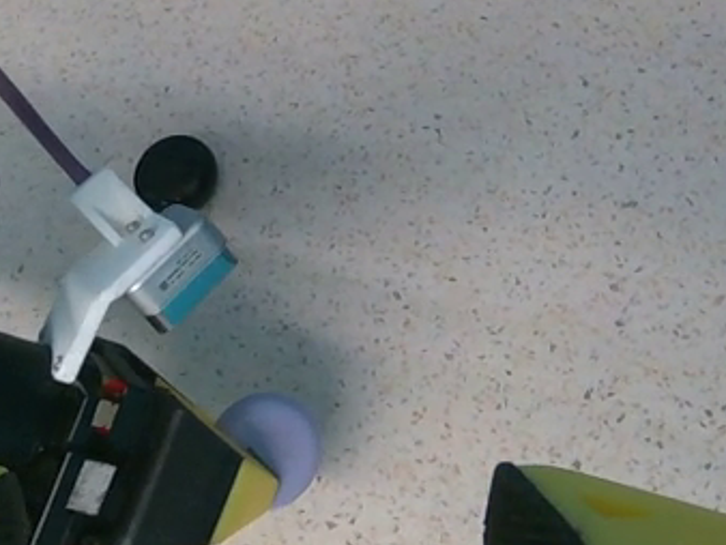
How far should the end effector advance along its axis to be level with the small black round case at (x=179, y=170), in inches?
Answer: 14.3 in
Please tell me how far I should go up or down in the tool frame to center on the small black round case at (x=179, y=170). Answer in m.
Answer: Down: 0.125 m
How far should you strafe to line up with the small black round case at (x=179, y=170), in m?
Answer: Left: 0.038 m
